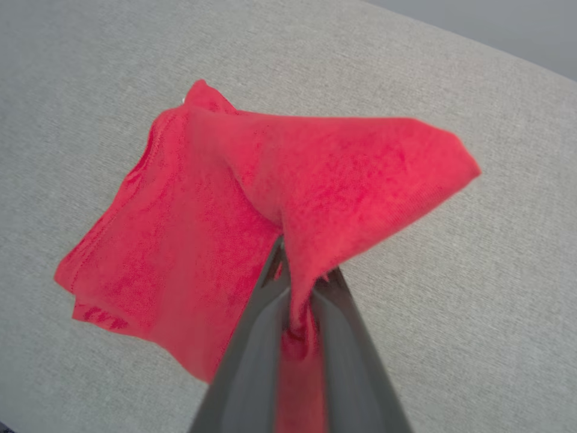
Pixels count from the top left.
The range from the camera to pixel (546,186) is 10 inches.
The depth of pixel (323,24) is 12 inches.
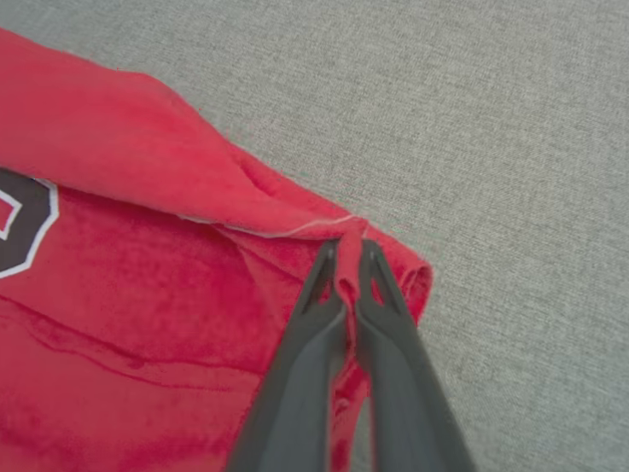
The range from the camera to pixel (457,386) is 6 inches.
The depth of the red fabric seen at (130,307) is 6 inches.
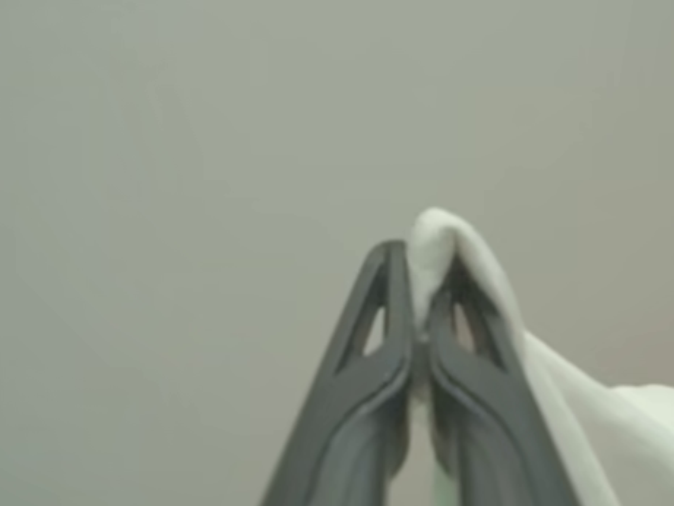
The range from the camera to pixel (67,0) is 14 inches.
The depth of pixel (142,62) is 14 inches.
